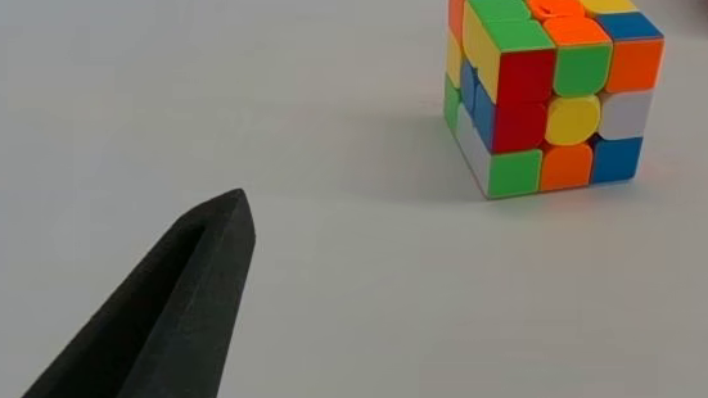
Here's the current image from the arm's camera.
Q1. What's the camera depth reading for the surface at (x=622, y=281), in centimeters? Round it. Spell it out.
A1. twenty-five centimetres

Q2. Which is at less depth: the surface at (x=478, y=325) or the surface at (x=183, y=64)?
A2. the surface at (x=478, y=325)

Q3. What's the range from the camera to the surface at (x=559, y=76), in centimeters? Round it. Spell it out.
A3. twenty-five centimetres

Q4. Can you tell how far the surface at (x=512, y=271) is from the camera, in centimeters? Round it. Spell it out.
A4. twenty-five centimetres

Q5. what is distance between the surface at (x=539, y=17) and the surface at (x=478, y=325)
I need it in centimeters. Round it. Spell it out.
A5. ten centimetres

Q6. Work out how far the surface at (x=512, y=271) is from the surface at (x=622, y=281). I need it in centimeters. Round it. Spell it out.
A6. three centimetres

Q7. Range to the surface at (x=704, y=299), in centimeters? Round it. Spell it out.
A7. twenty-four centimetres

Q8. For this image, determine the depth of the surface at (x=539, y=17). I need it in centimeters. Round it. Spell it out.
A8. twenty-six centimetres

